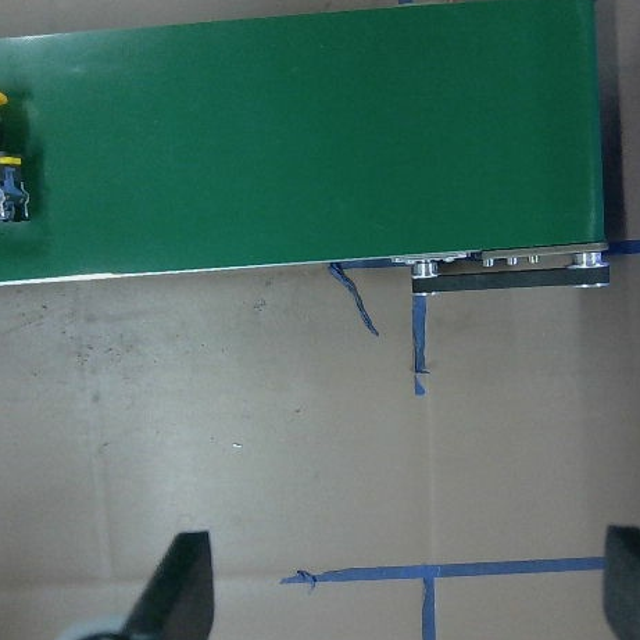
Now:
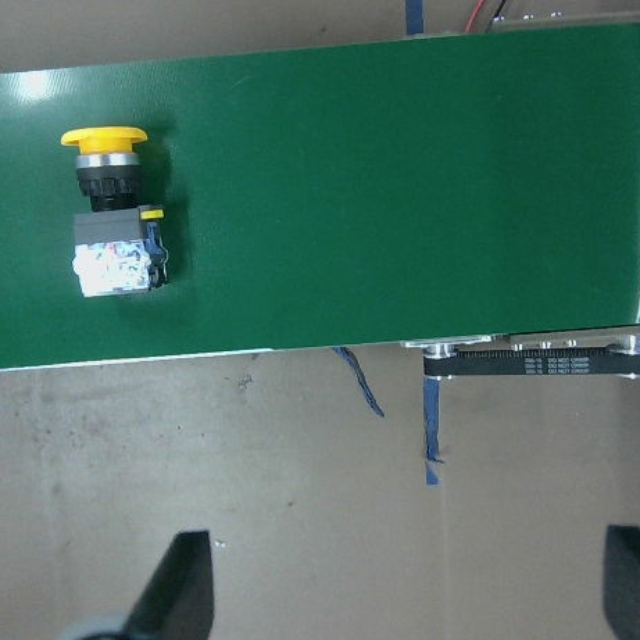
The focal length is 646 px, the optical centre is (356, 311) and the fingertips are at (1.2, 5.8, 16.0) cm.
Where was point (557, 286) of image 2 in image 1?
[520, 210]
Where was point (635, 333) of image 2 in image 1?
[586, 251]
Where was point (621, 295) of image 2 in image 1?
[573, 216]
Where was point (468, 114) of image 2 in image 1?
[445, 67]
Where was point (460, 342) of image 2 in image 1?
[439, 258]
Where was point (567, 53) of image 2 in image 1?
[527, 17]
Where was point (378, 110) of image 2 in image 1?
[369, 64]
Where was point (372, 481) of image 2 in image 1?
[368, 391]
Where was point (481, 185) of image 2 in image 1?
[453, 124]
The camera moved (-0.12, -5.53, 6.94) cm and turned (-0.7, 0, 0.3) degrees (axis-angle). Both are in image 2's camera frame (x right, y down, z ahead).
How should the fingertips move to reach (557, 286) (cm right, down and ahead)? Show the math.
Match in image 1: (520, 210)
Lens distortion: small
Without the rotation = (520, 210) rotated by (0.7, 0, -0.3) degrees = (520, 201)
Shift in y = 201 - 286 = -85 px
Pixels from centre = 201 - 311 = -110 px
Depth = (focal length * move down - pixels from centre * move ahead) / shift = (646 * (-5.53) - (-110) * 6.94) / (-85) = (-3572.38 - (-763.4)) / (-85) = -2808.98 / (-85) = 33.0 cm
Right of the camera = (x - centre x) * depth / focal length = (557 - 356) * 33.0 / 646 = 10.3 cm
Down from the camera = (y - centre y) * depth / focal length = (286 - 311) * 33.0 / 646 = -1.3 cm
Offset = (right, down, depth) - fingertips = (10.3, -1.3, 33.0) - (1.2, 5.8, 16.0) = (9.1, -7.1, 17.0) cm
Is that point where the fingertips would close? no
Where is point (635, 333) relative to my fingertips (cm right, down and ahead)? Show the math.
Match in image 1: (586, 251)
Lens distortion: small
Without the rotation = (586, 251) rotated by (0.7, 0, -0.3) degrees = (586, 242)
Shift in y = 242 - 333 = -91 px
Pixels from centre = 242 - 311 = -69 px
Depth = (focal length * move down - pixels from centre * move ahead) / shift = (646 * (-5.53) - (-69) * 6.94) / (-91) = (-3572.38 - (-478.86)) / (-91) = -3093.52 / (-91) = 34.0 cm
Right of the camera = (x - centre x) * depth / focal length = (635 - 356) * 34.0 / 646 = 14.7 cm
Down from the camera = (y - centre y) * depth / focal length = (333 - 311) * 34.0 / 646 = 1.2 cm
Offset = (right, down, depth) - fingertips = (14.7, 1.2, 34.0) - (1.2, 5.8, 16.0) = (13.5, -4.6, 18.0) cm
Is that point where the fingertips would close? no
